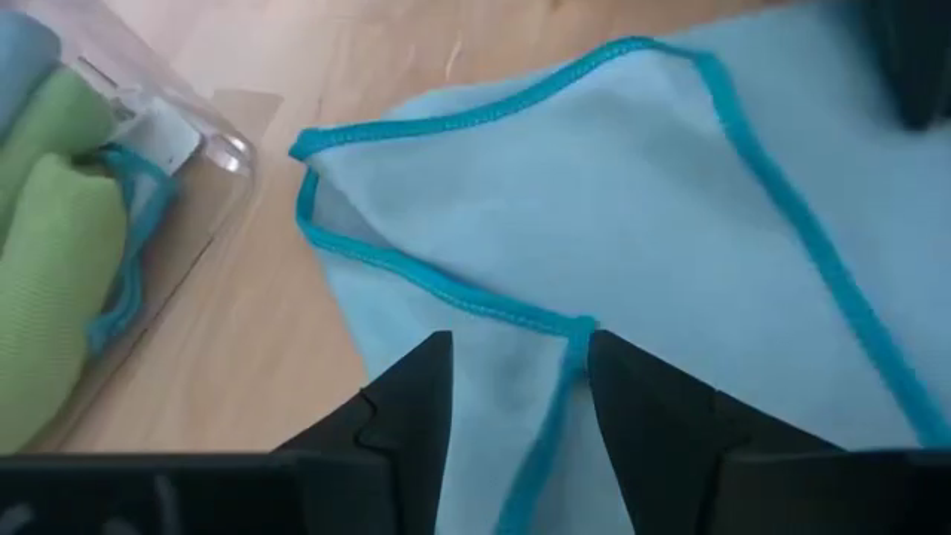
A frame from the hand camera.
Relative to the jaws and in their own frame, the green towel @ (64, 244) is 163 millimetres left, 5 millimetres up and 71 millimetres forward.
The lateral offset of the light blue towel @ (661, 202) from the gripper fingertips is 47 millimetres right.
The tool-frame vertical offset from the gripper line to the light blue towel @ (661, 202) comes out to 24 millimetres up.
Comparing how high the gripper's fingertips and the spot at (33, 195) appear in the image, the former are lower.
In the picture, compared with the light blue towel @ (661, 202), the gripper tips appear lower.
